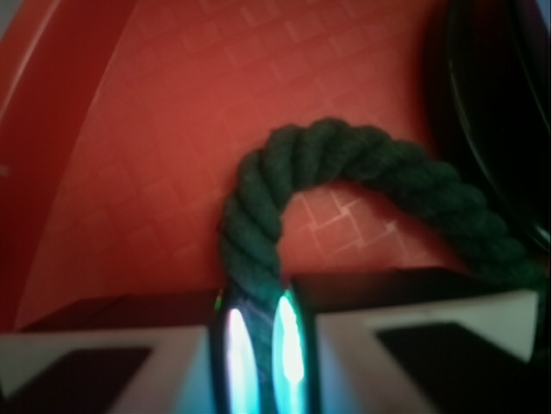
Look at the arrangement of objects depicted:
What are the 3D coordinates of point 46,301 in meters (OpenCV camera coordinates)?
(-0.050, 0.021, 0.063)

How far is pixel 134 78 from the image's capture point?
2.53 inches

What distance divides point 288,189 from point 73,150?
5.1cm

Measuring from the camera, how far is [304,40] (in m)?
0.07

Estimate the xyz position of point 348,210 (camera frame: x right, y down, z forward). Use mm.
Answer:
(21, 0, 67)

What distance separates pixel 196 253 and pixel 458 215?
6.3 cm

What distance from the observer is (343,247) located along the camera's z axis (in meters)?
0.07

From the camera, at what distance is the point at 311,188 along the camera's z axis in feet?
0.22

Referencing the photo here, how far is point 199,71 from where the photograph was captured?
0.214 feet

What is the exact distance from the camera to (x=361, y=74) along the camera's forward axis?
0.222 ft

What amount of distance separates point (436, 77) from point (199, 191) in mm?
61

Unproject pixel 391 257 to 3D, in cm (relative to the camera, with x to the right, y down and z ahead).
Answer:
(3.1, 1.1, 6.7)

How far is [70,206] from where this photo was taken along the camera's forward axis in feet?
0.21

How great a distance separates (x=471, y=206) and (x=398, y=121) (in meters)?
0.03

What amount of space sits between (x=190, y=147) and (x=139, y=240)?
24 millimetres

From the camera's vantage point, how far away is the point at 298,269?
6.6 centimetres

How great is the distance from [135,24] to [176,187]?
0.04 metres

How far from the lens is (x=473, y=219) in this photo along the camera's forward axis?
0.211ft
